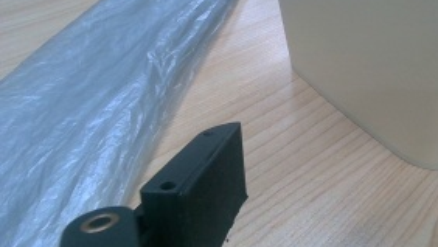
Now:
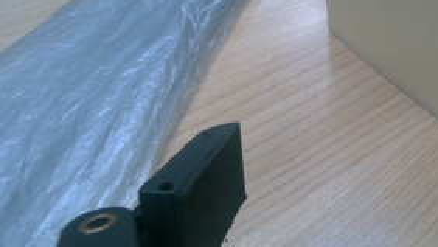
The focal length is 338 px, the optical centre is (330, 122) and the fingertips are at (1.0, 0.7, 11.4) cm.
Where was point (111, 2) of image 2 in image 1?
[79, 50]
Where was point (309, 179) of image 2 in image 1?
[271, 218]
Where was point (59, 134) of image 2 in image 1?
[25, 189]
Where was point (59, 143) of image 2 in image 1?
[25, 198]
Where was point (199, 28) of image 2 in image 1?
[165, 73]
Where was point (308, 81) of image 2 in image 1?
[271, 120]
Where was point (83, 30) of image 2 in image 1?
[50, 80]
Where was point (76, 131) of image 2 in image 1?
[42, 185]
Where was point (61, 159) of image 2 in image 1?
[26, 215]
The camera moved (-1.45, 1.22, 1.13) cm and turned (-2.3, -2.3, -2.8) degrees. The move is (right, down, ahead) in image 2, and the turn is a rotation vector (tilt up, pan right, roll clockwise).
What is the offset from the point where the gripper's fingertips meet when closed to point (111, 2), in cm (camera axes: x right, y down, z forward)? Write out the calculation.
Same point in image 1: (79, 50)
Lens distortion: small
With the camera's turn undone = (79, 50) rotated by (2.3, 2.3, 2.8) degrees = (101, 26)
Parallax in y = 26 - 2 = 24 px
Pixels from centre = 26 - 122 = -96 px
Depth = (focal length * move down - pixels from centre * move ahead) / parallax = (338 * 1.22 - (-96) * 1.13) / 24 = (412.36 - (-108.48)) / 24 = 520.84 / 24 = 21.7 cm
Right of the camera ≈ -14.2 cm
Down from the camera ≈ -7.8 cm
Offset = (right, down, depth) - fingertips = (-14.2, -7.8, 21.7) - (1.0, 0.7, 11.4) = (-15.2, -8.5, 10.3) cm
Between the fingers? no
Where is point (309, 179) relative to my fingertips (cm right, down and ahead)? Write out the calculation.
Same point in image 1: (271, 218)
Lens distortion: small
With the camera's turn undone = (271, 218) rotated by (2.3, 2.3, 2.8) degrees = (281, 200)
Parallax in x = 281 - 309 = -28 px
Pixels from centre = 281 - 330 = -49 px
Depth = (focal length * move right - pixels from centre * move ahead) / parallax = (338 * (-1.45) - (-49) * 1.13) / (-28) = (-490.1 - (-55.37)) / (-28) = -434.73 / (-28) = 15.5 cm
Right of the camera = (x - centre x) * depth / focal length = (309 - 330) * 15.5 / 338 = -1.0 cm
Down from the camera = (y - centre y) * depth / focal length = (179 - 122) * 15.5 / 338 = 2.6 cm
Offset = (right, down, depth) - fingertips = (-1.0, 2.6, 15.5) - (1.0, 0.7, 11.4) = (-2.0, 1.9, 4.1) cm
Between the fingers? no
